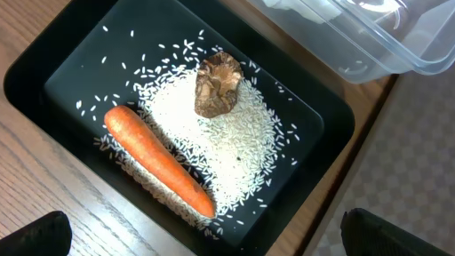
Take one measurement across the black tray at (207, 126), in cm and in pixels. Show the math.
Real size ≈ 27.2 cm
Endpoints: (64, 10), (301, 203)
Size in pixels = √((301 − 64)² + (203 − 10)²) = 306 px
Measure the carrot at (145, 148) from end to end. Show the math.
Real size ≈ 12.8 cm
Endpoints: (111, 109), (204, 215)
Size in pixels = √((204 − 111)² + (215 − 109)²) = 141 px
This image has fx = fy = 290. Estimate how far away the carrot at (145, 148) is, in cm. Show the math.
Depth = focal length × real size ÷ size in pixels = 290 × 12.8 ÷ 141 = 26.3 cm
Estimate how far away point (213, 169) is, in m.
0.28
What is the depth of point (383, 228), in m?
0.08
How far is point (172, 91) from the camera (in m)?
0.29
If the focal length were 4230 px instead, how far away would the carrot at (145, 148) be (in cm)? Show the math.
Depth = focal length × real size ÷ size in pixels = 4230 × 12.8 ÷ 141 = 384.0 cm
